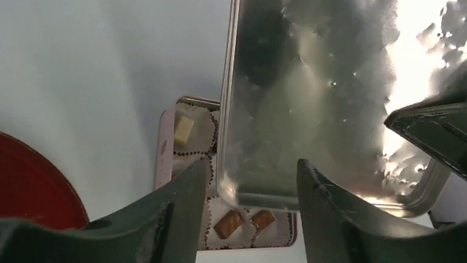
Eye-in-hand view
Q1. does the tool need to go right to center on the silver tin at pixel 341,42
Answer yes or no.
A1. yes

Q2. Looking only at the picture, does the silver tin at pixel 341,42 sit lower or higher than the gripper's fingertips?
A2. higher

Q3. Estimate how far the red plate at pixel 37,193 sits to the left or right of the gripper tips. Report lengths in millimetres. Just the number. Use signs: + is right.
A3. -220

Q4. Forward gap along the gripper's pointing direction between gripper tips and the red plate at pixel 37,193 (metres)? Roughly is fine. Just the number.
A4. 0.07

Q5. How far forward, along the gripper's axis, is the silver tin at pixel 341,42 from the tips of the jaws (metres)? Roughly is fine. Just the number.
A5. 0.09

